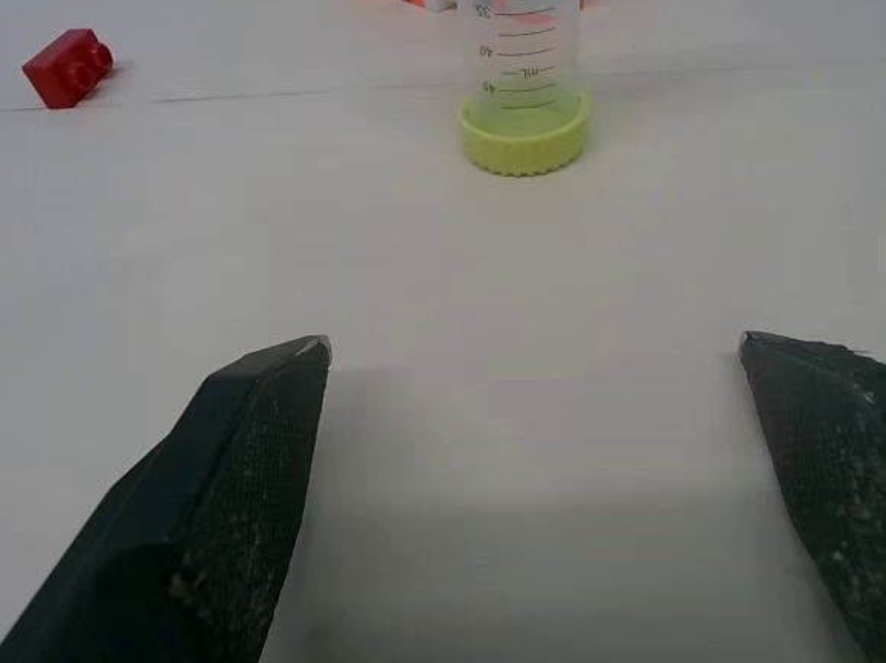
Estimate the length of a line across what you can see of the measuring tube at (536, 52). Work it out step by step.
Physical span ≈ 3.0 cm
Opposite edges: (464, 54), (576, 51)
Apparent span = √((576 − 464)² + (54 − 51)²) = 112 px
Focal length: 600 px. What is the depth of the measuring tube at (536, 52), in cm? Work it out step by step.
Depth = focal length × physical span ÷ apparent span = 600 × 3.0 ÷ 112 = 16.1 cm
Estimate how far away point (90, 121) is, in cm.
21.5
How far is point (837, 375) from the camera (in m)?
0.073
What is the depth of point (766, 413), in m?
0.092
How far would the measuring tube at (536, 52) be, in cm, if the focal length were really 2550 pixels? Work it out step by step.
Depth = focal length × physical span ÷ apparent span = 2550 × 3.0 ÷ 112 = 68.3 cm
